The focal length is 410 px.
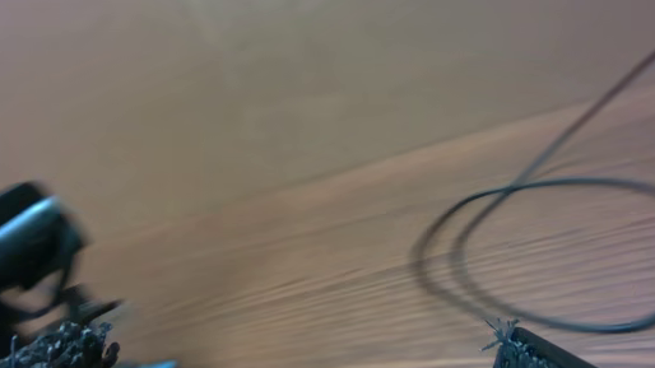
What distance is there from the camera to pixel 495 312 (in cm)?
31.4

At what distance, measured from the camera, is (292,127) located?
645mm

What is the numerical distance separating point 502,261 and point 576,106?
0.976 ft

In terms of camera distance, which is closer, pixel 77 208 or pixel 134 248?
pixel 134 248

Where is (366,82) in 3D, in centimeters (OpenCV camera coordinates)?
(5.4, -14.3, 59.0)

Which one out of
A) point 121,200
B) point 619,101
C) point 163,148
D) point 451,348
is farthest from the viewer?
point 121,200

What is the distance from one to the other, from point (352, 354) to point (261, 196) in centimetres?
41.1

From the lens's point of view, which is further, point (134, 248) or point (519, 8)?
point (134, 248)

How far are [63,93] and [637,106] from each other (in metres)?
0.85

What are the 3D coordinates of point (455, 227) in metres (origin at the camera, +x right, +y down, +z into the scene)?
(0.128, 0.044, 0.422)

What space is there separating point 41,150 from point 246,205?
0.44 metres

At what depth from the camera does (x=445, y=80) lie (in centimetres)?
56.8

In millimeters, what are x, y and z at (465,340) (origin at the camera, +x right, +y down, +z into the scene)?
(100, 114, 302)

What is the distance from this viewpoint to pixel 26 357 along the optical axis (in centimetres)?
6.8

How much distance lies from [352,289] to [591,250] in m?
0.20

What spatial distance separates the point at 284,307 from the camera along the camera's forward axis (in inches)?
16.32

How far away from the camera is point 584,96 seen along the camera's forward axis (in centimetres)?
54.2

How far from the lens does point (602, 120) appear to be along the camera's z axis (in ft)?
1.61

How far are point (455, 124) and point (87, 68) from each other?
0.60m

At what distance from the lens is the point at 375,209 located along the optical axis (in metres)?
0.51

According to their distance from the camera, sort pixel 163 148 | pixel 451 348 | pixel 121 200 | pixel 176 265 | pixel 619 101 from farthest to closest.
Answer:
pixel 121 200 > pixel 163 148 > pixel 176 265 > pixel 619 101 > pixel 451 348

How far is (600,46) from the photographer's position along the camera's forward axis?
0.51 m
